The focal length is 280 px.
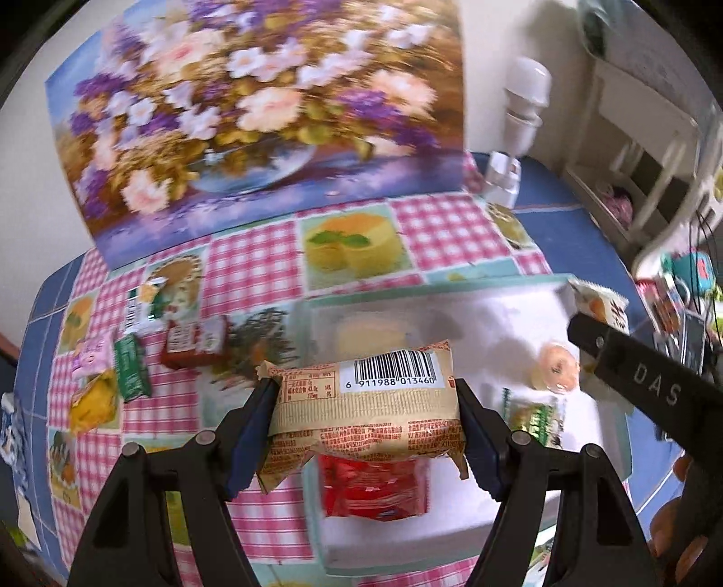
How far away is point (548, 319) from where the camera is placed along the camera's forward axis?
25.4 cm

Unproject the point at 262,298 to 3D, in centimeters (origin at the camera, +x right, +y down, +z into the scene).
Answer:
(-10.6, -1.3, 28.8)

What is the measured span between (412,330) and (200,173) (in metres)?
0.323

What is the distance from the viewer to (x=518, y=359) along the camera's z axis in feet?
0.772

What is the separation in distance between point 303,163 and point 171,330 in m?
0.251

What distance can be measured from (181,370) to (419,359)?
264mm

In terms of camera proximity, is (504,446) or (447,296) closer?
(504,446)

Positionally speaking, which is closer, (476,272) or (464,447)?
(464,447)

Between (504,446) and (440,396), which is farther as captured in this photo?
(440,396)

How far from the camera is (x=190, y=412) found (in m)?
0.228

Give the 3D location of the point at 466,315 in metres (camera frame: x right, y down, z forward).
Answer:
(0.106, 0.005, 0.262)

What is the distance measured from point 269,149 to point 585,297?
1.150 ft

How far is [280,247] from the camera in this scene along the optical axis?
323 millimetres

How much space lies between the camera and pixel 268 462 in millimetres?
90

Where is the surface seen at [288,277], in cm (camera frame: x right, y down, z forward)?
(-7.9, -3.7, 30.1)

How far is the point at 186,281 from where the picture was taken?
1.015ft

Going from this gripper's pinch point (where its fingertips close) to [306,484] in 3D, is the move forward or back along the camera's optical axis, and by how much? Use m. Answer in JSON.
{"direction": "forward", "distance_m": 0.041}

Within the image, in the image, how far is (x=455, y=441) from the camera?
8.8 cm

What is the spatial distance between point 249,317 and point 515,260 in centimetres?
31.4

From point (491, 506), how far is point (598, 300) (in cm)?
18.1

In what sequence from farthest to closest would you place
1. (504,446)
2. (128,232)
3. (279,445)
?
1. (128,232)
2. (279,445)
3. (504,446)

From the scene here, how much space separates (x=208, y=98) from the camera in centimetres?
21.9

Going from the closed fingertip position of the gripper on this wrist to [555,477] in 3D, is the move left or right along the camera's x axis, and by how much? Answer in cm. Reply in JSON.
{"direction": "right", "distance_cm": 5.8}

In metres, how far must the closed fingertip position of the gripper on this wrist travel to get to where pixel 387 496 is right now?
0.097

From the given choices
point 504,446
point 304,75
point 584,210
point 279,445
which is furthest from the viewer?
point 584,210

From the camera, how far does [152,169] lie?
10.15 inches

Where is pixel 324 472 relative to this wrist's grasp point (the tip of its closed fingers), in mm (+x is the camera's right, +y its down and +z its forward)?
(-25, 80, 40)
